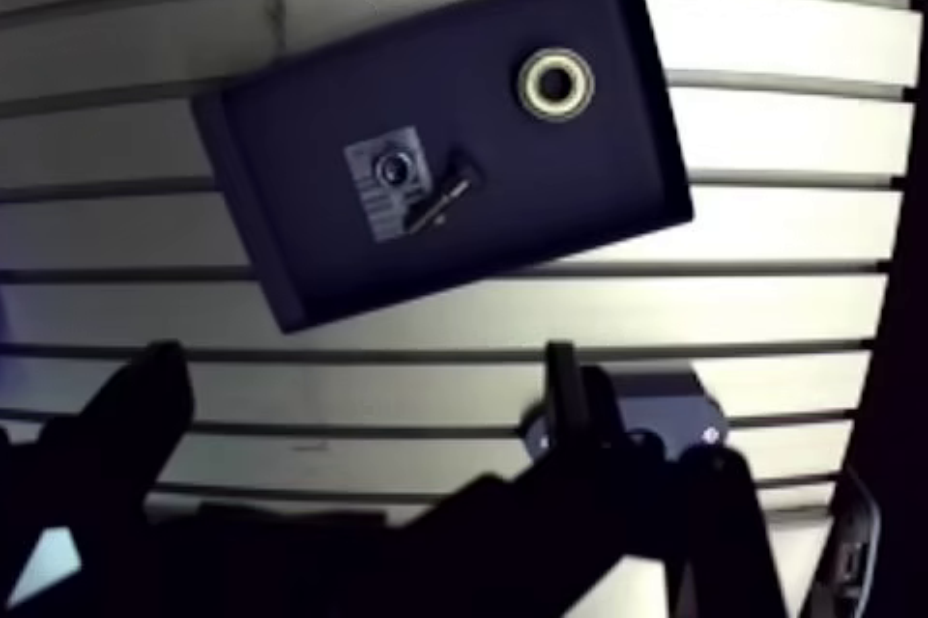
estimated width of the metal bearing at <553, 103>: 1.4 inches
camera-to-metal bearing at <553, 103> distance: 13.0 inches
